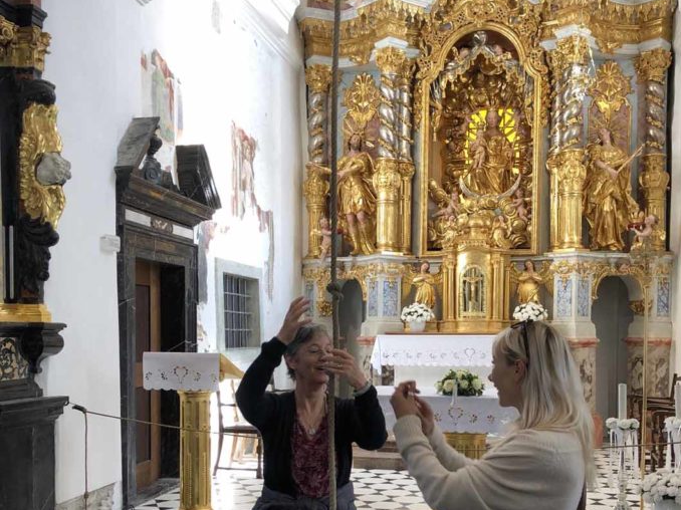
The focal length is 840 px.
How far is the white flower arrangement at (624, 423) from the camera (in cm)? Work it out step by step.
Endpoints: (604, 424), (639, 424)
Physical span ≈ 27.8 cm
Apparent span = 639 − 604 = 35 px
Depth = focal length × physical span ÷ apparent span = 840 × 27.8 ÷ 35 = 667.2 cm
